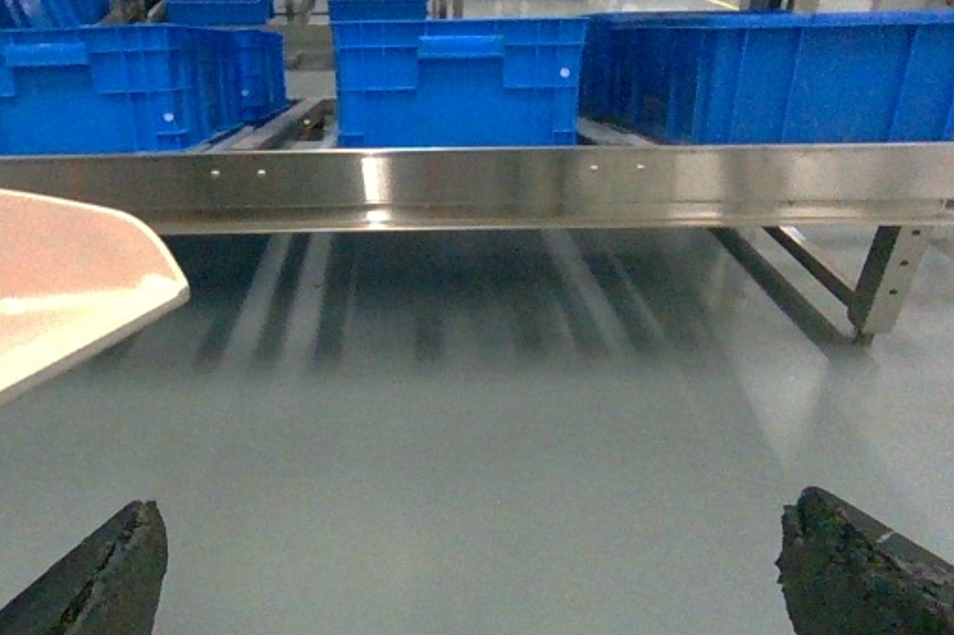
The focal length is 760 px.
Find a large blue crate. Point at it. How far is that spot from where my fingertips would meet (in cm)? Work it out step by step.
Where the fingertips would meet: at (460, 550), depth ≈ 10.1 cm
Large blue crate: at (436, 80), depth ≈ 94.1 cm
Ahead = object depth − fingertip depth = 94.1 − 10.1 = 84.0 cm
Right of the fingertips ≈ 4.5 cm
Down from the fingertips ≈ -39.8 cm
Distance = √(ahead² + right² + down²) = √(84.0² + 4.5² + (-39.8)²) = 93.1 cm
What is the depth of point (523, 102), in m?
0.95
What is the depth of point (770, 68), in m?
0.96
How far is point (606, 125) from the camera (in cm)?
125.5
